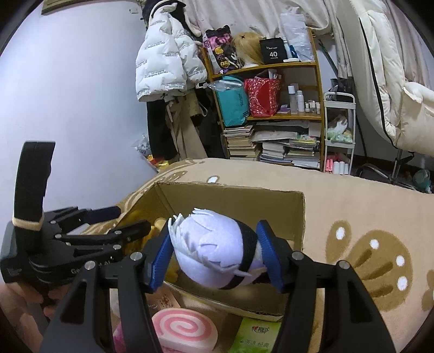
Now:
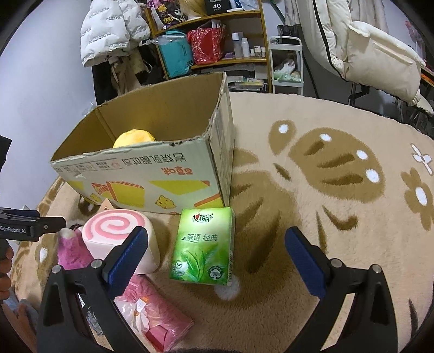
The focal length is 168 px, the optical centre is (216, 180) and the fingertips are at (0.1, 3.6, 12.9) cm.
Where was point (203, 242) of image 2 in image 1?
[257, 347]
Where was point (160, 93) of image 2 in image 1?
[231, 195]
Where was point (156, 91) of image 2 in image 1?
[227, 192]
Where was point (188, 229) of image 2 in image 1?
[246, 336]
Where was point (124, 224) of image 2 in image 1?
[193, 327]
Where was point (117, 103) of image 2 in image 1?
[180, 188]
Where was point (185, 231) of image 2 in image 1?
[244, 337]
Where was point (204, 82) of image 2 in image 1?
[279, 198]
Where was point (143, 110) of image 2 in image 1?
[212, 202]
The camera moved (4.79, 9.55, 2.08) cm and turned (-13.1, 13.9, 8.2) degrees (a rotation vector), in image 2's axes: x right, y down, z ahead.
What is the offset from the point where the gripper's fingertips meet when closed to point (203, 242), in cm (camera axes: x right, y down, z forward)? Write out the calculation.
Match in image 1: (257, 347)
Lens distortion: too large to triangulate
Estimated depth ≈ 13.9 cm
Right of the camera ≈ -1.1 cm
Down from the camera ≈ 5.4 cm
From the fingertips = (right, down, depth) - fingertips = (-1.1, 5.4, 13.9) - (0.1, 3.6, 12.9) = (-1.2, 1.8, 1.0) cm
Between the fingers? no
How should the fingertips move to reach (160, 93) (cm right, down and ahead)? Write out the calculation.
Match in image 1: (231, 195)
Lens distortion: too large to triangulate
Estimated depth ≈ 21.1 cm
Right of the camera ≈ -8.1 cm
Down from the camera ≈ -12.6 cm
From the fingertips = (right, down, depth) - fingertips = (-8.1, -12.6, 21.1) - (0.1, 3.6, 12.9) = (-8.2, -16.2, 8.2) cm
Between the fingers? no
